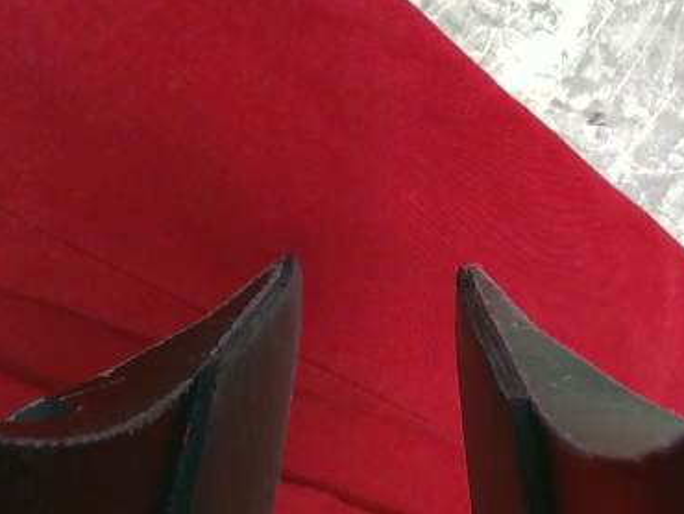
> Distance from camera to point <507, 415>: does it exceed 100 millimeters? Return a boolean.
false
> Distance from camera to point <666, 119>: does it exceed 710 millimeters? Return a boolean.
false
> Distance from camera to point <403, 111>: does it exceed 310 millimeters? Return a boolean.
false
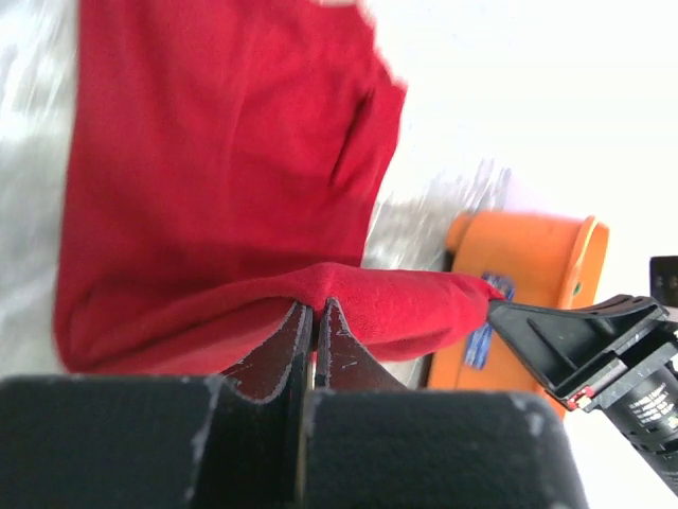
> Distance from camera to point <626, 284>: does it exceed 2000 millimeters? Return a boolean.
false
> Distance from camera to point <99, 76>: does it exceed 500 millimeters? Return a boolean.
false
> Distance from camera to point <467, 177>: does it exceed 300 millimeters? Return a boolean.
true
